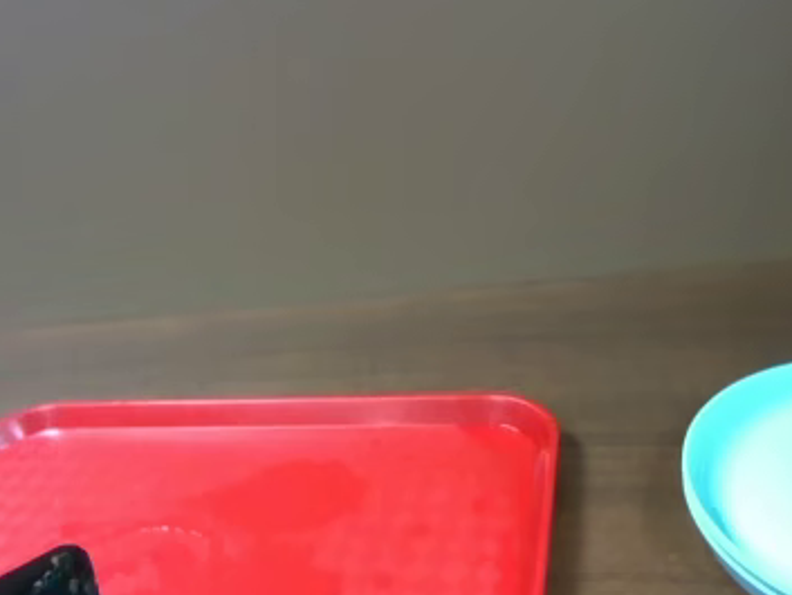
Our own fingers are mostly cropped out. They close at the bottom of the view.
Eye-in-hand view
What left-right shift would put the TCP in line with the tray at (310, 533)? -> Left 0.073 metres
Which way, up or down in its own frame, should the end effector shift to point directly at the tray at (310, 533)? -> Down
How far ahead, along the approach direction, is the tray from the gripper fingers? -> 0.229 metres
